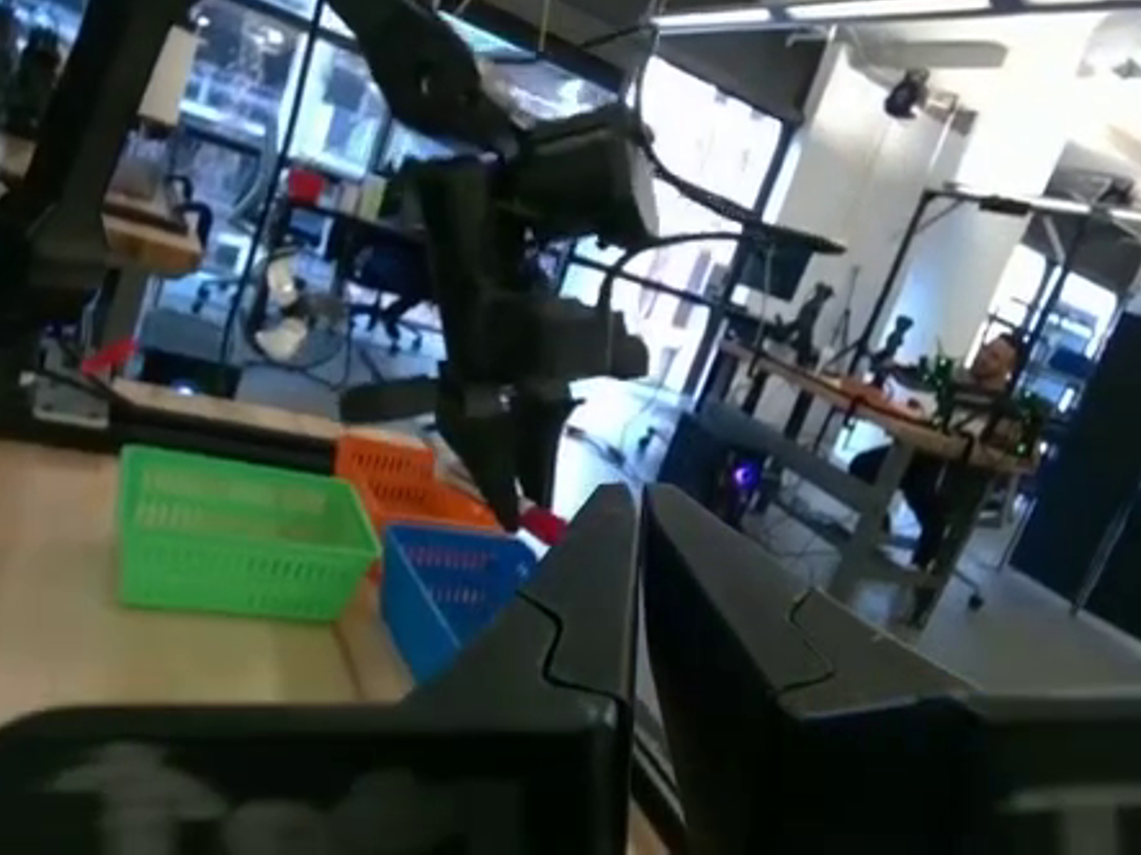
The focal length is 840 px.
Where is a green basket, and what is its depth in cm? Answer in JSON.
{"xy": [207, 554], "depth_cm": 47.4}
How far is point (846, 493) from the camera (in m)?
3.370
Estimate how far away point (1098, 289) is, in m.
4.508
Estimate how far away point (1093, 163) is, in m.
4.595
